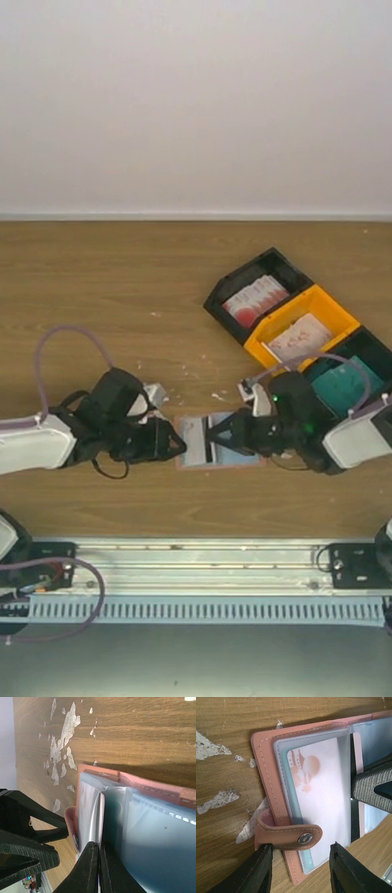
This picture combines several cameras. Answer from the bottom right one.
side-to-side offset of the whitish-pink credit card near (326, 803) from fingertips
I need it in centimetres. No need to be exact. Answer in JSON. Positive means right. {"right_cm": 2}
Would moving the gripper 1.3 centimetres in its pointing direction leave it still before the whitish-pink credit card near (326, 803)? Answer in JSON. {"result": true}
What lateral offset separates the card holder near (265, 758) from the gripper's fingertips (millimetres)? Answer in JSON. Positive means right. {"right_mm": -19}
